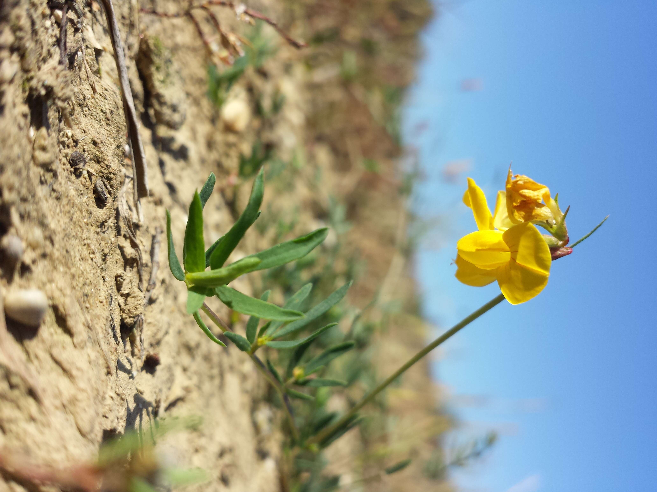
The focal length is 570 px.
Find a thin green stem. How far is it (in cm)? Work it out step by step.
Pixel: (403, 369)
Edges: (309, 443), (500, 294)
Apparent span = sqrt((500 - 309)^2 + (443 - 294)^2) = 242 px
Actual span ≈ 3.9 cm
Depth = focal length * actual span / apparent span = 570 * 3.9 / 242 = 9.2 cm
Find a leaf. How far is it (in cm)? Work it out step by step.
Pixel: (240, 224)
Edges: (215, 268), (263, 170)
Apparent span = sqrt((263 - 215)^2 + (268 - 170)^2) = 109 px
Actual span ≈ 1.4 cm
Depth = focal length * actual span / apparent span = 570 * 1.4 / 109 = 7.3 cm
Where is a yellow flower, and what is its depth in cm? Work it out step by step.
Pixel: (502, 251)
Edges: (464, 195), (535, 296)
Apparent span = sqrt((535 - 464)^2 + (296 - 195)^2) = 123 px
Actual span ≈ 1.8 cm
Depth = focal length * actual span / apparent span = 570 * 1.8 / 123 = 8.3 cm
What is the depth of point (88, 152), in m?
0.08
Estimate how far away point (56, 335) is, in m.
0.07
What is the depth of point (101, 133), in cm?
8.2
